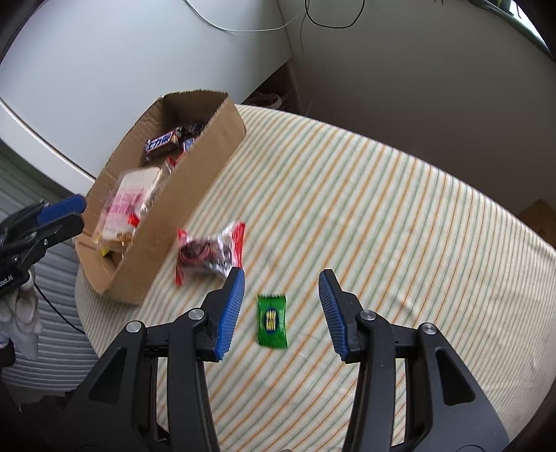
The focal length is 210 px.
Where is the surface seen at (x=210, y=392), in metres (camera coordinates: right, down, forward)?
(-0.068, 0.172, 0.152)

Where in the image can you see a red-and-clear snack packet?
(208, 251)

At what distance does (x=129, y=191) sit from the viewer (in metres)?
0.226

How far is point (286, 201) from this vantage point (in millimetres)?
208

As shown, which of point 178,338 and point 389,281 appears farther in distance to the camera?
point 389,281

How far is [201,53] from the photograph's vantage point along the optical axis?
12.65 inches

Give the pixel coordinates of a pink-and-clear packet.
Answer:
(121,201)

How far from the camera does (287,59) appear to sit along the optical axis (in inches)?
20.76

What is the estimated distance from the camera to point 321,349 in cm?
15.1

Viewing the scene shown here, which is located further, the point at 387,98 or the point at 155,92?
the point at 387,98

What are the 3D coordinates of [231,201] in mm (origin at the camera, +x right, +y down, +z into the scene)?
(-50, -20, 223)

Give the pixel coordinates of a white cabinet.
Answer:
(104, 70)

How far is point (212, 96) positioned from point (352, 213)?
0.212 metres

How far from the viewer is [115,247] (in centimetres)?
20.3

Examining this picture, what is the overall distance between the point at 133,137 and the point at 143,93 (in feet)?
0.343

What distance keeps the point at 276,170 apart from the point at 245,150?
0.056 meters

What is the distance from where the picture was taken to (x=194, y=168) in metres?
0.202

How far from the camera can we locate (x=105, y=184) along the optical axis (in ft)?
0.803

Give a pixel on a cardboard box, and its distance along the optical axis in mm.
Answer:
[205,173], 223 mm

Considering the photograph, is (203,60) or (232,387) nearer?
(232,387)

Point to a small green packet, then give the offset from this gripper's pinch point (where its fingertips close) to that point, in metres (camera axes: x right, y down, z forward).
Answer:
(272, 320), offset (-0.007, 0.049, 0.038)

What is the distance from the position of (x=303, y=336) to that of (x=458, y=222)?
18.2cm
